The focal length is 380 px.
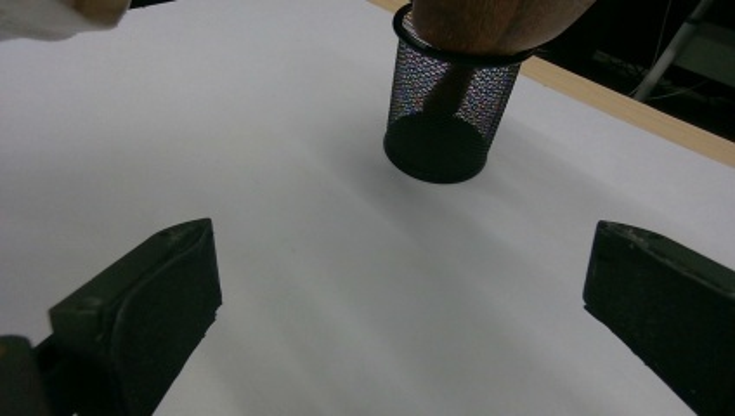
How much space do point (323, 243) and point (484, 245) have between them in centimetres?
10.3

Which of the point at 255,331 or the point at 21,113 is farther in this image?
the point at 21,113

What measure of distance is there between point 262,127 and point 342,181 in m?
0.089

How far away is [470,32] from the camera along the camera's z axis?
18.4cm

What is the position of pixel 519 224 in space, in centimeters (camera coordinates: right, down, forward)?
(10.3, 1.1, 25.5)

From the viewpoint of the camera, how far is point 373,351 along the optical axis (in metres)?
0.192

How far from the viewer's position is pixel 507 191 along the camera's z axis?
0.276m

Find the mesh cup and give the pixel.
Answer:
(446, 104)

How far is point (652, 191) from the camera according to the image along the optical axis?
0.284 meters

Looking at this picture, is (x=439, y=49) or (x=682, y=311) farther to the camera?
(x=439, y=49)

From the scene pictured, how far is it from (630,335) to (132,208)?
26.7 cm

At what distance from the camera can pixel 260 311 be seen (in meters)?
0.202

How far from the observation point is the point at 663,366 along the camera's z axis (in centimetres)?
7.1

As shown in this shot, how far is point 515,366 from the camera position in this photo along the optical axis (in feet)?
0.625

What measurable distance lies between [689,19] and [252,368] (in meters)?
1.615

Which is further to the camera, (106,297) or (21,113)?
(21,113)

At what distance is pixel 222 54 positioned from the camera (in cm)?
38.3

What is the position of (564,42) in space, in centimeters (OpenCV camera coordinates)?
(83.8, -70.1, 158.8)
